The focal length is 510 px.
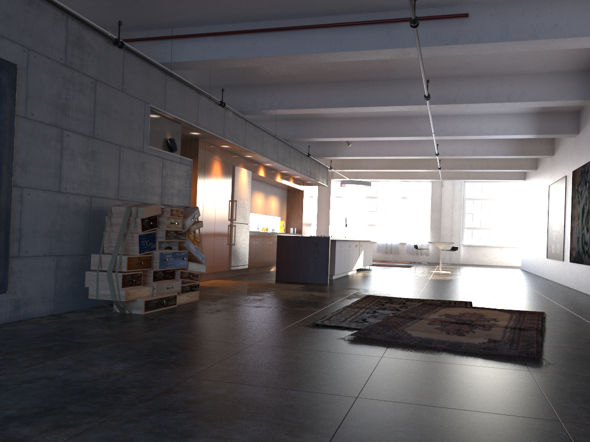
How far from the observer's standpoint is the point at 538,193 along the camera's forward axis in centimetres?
1661

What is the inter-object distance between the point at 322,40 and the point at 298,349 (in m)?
4.52

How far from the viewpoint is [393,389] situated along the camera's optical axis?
3.19 metres

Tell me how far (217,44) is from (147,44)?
115 centimetres

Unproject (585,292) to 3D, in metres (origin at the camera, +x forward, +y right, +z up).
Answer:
(10.40, 5.48, -1.23)

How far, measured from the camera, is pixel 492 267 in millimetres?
20211

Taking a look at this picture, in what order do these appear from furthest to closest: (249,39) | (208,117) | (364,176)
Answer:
(364,176)
(208,117)
(249,39)

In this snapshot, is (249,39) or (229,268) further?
(229,268)

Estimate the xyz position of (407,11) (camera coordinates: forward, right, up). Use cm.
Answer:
(669, 119, 289)

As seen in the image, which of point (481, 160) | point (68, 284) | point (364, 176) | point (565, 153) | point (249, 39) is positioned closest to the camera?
point (68, 284)

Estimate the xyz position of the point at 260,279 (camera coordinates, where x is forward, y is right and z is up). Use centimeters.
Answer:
(1095, -120, -102)

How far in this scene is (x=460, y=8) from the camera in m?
6.52

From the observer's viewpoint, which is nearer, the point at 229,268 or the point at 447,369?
the point at 447,369

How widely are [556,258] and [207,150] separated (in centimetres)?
934

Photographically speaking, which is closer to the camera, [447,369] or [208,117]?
[447,369]

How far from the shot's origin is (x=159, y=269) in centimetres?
620

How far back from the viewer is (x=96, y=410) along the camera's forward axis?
2641 millimetres

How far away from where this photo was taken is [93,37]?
5998 mm

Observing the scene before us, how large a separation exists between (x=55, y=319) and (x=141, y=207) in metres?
1.51

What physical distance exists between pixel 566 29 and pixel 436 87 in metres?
3.32

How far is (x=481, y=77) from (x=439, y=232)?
1455 cm

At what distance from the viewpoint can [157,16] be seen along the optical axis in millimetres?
7170

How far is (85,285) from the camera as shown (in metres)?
5.69
